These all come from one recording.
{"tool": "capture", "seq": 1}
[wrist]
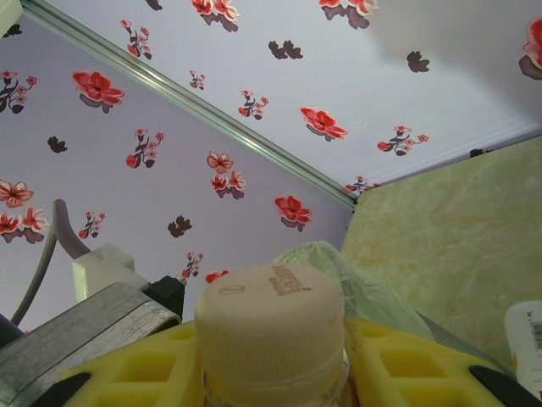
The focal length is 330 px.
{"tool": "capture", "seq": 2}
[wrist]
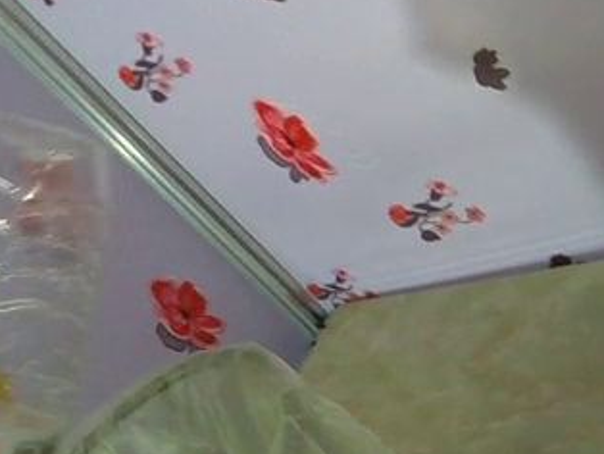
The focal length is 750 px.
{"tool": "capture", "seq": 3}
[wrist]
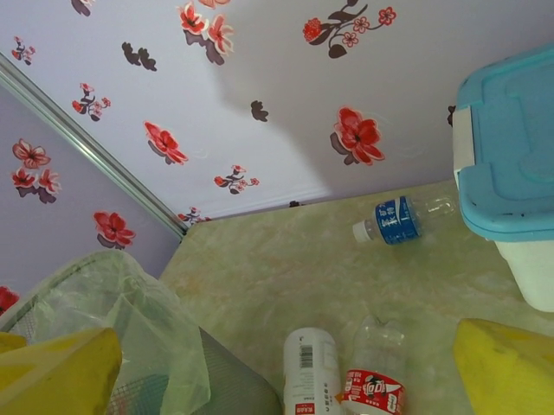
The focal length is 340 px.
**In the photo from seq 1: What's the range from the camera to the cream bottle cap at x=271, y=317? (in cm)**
6.5 centimeters from the camera.

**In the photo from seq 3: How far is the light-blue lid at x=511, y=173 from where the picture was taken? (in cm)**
About 26.8 centimeters.

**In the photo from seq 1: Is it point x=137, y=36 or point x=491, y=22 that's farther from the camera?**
Point x=137, y=36 is farther.

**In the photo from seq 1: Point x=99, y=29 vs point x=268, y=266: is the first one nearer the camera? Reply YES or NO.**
NO

